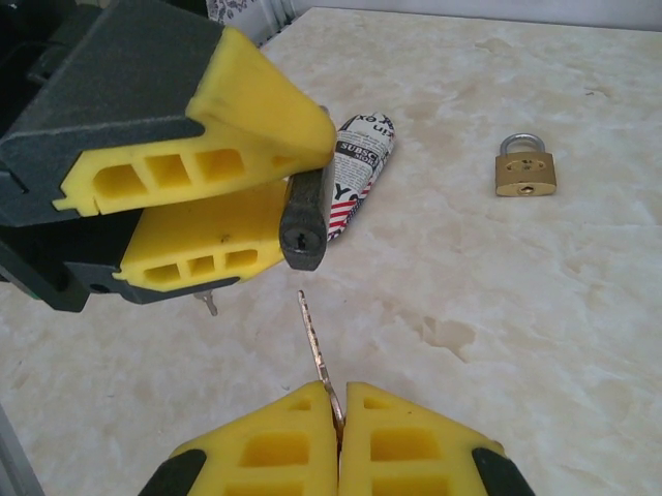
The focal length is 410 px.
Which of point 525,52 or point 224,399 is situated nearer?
point 224,399

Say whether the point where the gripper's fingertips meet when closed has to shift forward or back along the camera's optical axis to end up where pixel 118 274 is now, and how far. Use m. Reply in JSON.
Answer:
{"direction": "forward", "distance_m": 0.026}

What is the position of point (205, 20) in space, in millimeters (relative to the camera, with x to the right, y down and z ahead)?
(-32, -59, 102)

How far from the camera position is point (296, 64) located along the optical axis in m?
0.612

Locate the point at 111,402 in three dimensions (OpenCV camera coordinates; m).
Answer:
(-0.188, 0.129, 0.345)

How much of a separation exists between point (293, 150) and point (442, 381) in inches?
9.19

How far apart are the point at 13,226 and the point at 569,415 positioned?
29.2cm

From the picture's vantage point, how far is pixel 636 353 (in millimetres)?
260

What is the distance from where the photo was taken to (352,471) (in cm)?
5.8

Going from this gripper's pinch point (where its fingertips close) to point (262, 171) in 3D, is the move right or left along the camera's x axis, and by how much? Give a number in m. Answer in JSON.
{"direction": "left", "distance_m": 0.018}

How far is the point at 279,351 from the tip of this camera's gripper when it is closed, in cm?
24.6

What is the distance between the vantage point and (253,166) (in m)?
0.100

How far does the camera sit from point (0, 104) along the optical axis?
0.092 meters

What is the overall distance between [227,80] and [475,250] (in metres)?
0.287

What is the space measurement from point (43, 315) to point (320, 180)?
457mm

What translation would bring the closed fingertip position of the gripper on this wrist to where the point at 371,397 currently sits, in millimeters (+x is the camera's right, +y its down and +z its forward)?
(8, -6, -11)

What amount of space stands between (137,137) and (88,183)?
17 millimetres

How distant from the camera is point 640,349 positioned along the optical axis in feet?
0.854

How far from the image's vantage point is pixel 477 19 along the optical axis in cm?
54.8

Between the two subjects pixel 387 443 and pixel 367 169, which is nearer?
pixel 387 443

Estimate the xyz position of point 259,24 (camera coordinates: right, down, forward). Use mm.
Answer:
(-134, -424, 750)

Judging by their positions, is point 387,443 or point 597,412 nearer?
point 387,443

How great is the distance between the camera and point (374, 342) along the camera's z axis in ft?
1.029

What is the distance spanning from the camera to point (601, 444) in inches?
9.32

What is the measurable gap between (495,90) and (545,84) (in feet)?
0.164

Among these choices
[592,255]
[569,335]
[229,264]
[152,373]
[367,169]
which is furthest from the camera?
[367,169]

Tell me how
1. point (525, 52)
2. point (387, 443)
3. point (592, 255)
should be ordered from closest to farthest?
point (387, 443)
point (592, 255)
point (525, 52)
